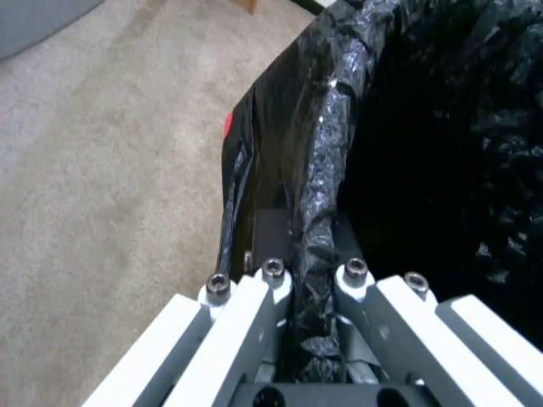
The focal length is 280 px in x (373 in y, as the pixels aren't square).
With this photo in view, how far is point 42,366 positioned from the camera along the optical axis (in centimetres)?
33.4

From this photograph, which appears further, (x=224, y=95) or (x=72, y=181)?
(x=224, y=95)

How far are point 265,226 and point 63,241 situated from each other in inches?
17.09

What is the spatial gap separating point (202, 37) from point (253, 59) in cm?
16.9

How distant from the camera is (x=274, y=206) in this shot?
130 mm

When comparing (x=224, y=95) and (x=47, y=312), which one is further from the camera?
(x=224, y=95)

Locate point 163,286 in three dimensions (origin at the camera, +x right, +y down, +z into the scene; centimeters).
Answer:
(-17.5, 10.1, 43.9)

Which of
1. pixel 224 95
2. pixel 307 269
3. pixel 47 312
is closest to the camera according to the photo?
pixel 307 269

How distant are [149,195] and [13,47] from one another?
1.144 feet

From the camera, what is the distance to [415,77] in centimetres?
16.0

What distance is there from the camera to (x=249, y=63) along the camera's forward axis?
2.909ft

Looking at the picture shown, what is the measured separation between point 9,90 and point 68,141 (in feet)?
0.427

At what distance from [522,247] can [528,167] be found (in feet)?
0.141

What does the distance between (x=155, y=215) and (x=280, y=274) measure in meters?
0.453

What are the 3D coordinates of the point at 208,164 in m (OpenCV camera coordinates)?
(-0.142, -0.063, 0.605)

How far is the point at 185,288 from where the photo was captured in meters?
0.451

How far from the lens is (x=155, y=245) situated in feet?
1.530

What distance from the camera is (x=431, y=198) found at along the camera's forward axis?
0.686ft

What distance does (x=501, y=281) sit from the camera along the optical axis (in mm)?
196

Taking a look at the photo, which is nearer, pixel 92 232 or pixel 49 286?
pixel 49 286

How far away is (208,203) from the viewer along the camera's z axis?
1.815ft

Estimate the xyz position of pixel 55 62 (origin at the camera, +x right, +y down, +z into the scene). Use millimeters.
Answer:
(-457, -220, 570)

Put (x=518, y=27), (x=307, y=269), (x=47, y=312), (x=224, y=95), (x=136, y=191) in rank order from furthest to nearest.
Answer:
(x=224, y=95) > (x=136, y=191) > (x=47, y=312) > (x=518, y=27) > (x=307, y=269)
